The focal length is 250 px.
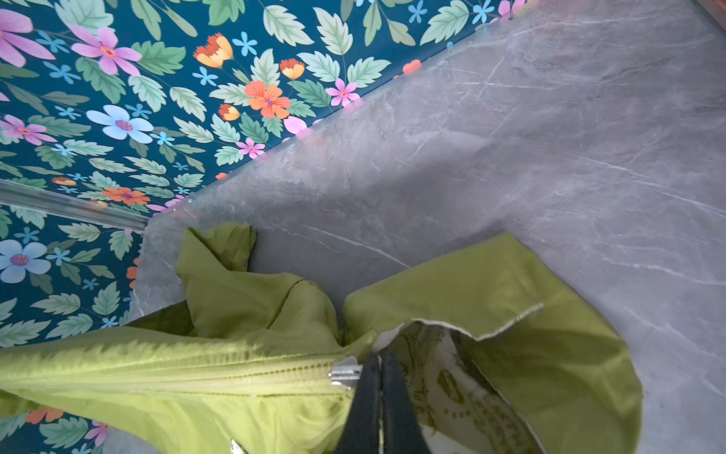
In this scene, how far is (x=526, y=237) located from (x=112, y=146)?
2.400ft

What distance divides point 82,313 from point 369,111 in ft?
2.688

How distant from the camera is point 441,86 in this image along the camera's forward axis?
15.28 inches

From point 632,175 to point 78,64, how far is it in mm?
709

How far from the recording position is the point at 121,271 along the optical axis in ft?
2.278

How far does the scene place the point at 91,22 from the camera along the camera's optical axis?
1.047ft

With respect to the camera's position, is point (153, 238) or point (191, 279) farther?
point (153, 238)

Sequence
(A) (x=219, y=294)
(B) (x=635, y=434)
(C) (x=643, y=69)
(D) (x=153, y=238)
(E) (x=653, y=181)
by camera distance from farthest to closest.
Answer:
1. (D) (x=153, y=238)
2. (A) (x=219, y=294)
3. (C) (x=643, y=69)
4. (E) (x=653, y=181)
5. (B) (x=635, y=434)

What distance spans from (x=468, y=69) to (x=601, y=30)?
15.3cm

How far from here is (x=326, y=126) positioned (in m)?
0.481

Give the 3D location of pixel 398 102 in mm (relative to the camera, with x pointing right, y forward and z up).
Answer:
(35, 418, 180)

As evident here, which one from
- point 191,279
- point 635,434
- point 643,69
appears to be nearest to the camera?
point 635,434

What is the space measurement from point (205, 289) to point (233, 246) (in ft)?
0.329

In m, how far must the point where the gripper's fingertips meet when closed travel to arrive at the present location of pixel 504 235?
0.235

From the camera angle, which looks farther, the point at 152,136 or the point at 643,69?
the point at 152,136

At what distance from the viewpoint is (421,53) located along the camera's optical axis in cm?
40.9

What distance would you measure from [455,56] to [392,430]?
45.0cm

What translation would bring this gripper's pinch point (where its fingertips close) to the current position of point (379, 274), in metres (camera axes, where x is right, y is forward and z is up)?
(0.004, 0.253, -0.021)

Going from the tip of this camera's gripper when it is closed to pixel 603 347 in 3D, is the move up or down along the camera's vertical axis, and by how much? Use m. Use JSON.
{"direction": "down", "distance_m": 0.054}

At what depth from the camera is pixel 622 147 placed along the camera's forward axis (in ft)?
0.868

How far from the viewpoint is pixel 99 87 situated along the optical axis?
392 millimetres

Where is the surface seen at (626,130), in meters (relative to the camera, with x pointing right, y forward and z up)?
(0.262, 0.267, 0.087)

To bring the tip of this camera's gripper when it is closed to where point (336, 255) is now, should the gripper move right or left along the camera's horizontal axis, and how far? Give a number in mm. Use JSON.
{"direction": "left", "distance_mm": 61}

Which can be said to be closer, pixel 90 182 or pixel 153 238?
pixel 90 182

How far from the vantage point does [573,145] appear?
0.940 ft

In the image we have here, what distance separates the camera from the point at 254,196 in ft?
1.716

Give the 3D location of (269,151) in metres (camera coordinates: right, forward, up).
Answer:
(-0.231, 0.544, 0.137)
